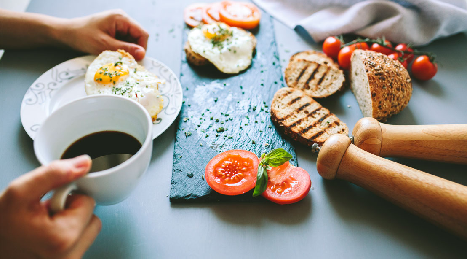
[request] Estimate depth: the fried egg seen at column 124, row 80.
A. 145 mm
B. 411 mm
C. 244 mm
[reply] B. 411 mm
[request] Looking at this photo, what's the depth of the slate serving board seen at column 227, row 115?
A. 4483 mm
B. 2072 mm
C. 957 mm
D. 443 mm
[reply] D. 443 mm
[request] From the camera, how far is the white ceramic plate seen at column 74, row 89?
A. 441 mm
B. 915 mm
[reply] A. 441 mm
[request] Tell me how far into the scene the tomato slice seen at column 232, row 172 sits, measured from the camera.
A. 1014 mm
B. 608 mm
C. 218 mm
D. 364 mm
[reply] D. 364 mm
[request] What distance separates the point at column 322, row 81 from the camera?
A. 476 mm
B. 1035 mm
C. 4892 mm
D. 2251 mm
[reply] A. 476 mm
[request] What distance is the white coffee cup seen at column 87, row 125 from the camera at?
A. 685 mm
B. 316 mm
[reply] B. 316 mm
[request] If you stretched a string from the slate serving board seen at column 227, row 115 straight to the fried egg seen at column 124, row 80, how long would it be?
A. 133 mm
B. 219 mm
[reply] A. 133 mm
